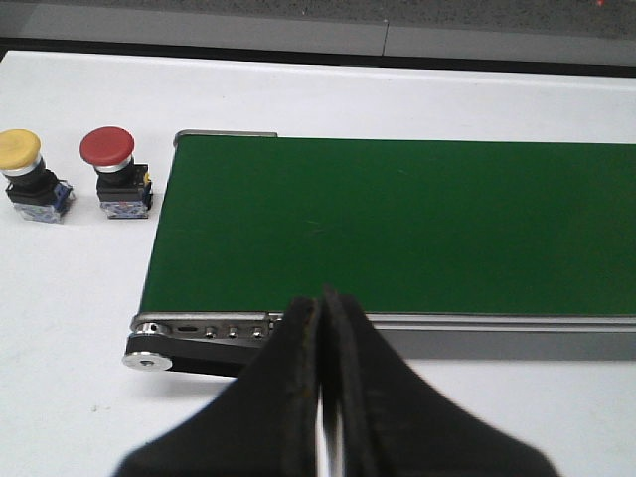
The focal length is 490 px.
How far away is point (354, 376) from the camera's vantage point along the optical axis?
7.8 cm

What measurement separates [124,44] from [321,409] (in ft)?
1.744

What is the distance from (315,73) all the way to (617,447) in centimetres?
43.0

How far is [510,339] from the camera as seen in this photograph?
14.39 inches

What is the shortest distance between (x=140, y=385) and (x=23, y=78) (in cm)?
36.6

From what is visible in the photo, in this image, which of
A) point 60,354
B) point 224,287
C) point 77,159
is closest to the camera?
point 224,287

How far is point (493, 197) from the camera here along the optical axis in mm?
356

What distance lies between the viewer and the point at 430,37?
1.730 ft

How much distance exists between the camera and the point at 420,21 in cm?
50.8

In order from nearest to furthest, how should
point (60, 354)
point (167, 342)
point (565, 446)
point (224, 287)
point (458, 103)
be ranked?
1. point (167, 342)
2. point (224, 287)
3. point (565, 446)
4. point (60, 354)
5. point (458, 103)

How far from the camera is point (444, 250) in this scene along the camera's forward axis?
0.326m

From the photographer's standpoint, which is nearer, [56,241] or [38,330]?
[38,330]

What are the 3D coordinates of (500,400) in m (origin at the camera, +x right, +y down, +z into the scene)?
(0.125, 0.127, 0.338)

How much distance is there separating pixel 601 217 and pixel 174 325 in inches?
11.79

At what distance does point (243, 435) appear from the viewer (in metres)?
0.062

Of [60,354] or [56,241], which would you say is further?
[56,241]

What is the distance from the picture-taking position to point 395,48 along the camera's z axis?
0.542m

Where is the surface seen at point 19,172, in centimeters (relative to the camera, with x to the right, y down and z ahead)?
(-21.7, -3.2, 35.7)

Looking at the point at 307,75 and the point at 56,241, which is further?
the point at 307,75

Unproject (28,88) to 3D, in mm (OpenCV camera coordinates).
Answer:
(-298, -131, 503)

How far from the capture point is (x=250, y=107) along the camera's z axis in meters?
0.502

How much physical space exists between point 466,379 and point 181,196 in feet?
0.784

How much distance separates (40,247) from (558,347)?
1.337ft
